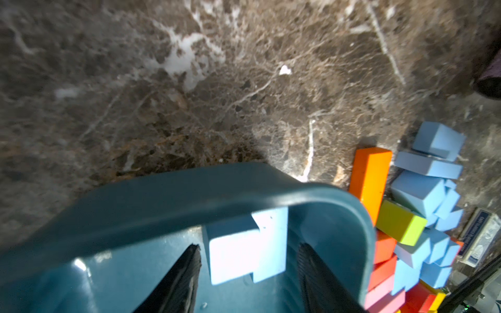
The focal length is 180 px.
Q1. How far do I shift left or right to line up with the blue cube seen at (x=439, y=140)? In centimeters, please.
A1. Right 19.8cm

Q2. Could you work out how far sideways the hand must move to line up with the orange bar seen at (x=373, y=159)? In centimeters, please.
A2. Right 11.0cm

Q3. Camera frame question: should the TCP go up or down to point at the blue cube seen at (x=439, y=140)?
A3. Up

Q4. How far should the hand move laterally to line up with the small matte sky-blue cube seen at (x=418, y=191)? In centimeters, please.
A4. Right 17.3cm

Q5. Along the direction of approach, how far does the small matte sky-blue cube seen at (x=418, y=191) lie ahead of the tips? In centimeters, please.
A5. 7.8cm

